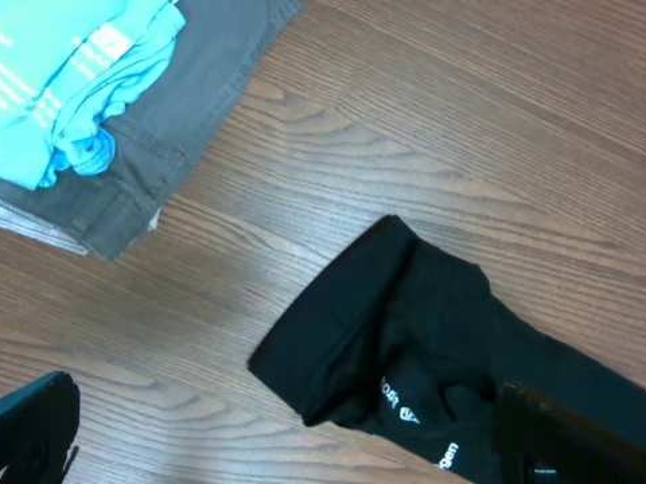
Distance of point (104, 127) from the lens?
Approximately 12.2in.
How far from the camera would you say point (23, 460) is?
3.0in from the camera.
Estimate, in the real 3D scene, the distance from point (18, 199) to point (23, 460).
Somewhere around 11.4in.
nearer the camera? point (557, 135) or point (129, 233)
point (129, 233)
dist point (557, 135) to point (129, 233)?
Roughly 16.1in in a straight line.
